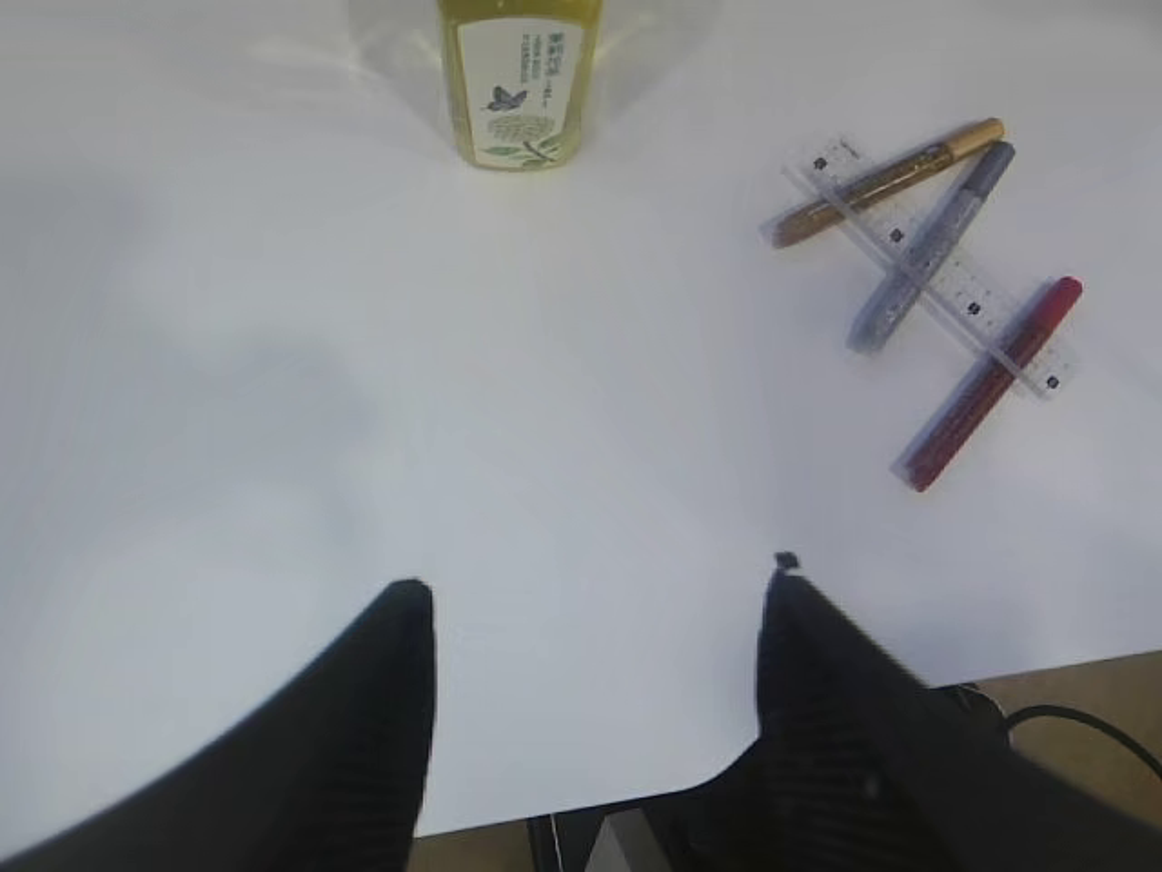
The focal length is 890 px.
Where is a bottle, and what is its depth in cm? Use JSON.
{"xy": [518, 55], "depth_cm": 32.5}
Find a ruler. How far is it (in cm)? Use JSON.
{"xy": [963, 298], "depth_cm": 44.1}
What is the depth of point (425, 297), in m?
0.417
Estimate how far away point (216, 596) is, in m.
0.388
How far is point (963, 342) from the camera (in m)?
0.439
